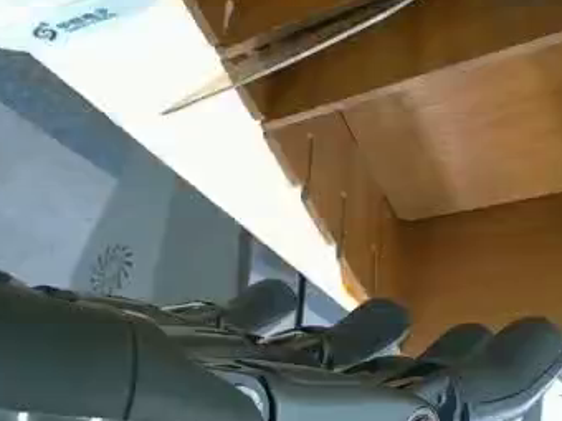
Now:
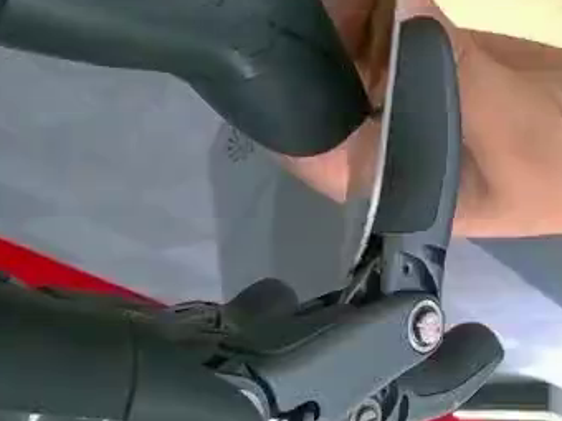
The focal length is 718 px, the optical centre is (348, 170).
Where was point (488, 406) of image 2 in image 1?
out of view
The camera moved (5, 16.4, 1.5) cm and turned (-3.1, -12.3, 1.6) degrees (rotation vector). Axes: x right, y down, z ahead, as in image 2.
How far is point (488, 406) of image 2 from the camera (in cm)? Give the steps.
Same point in image 1: out of view, so can't triangulate
Estimated depth ≈ 537.3 cm
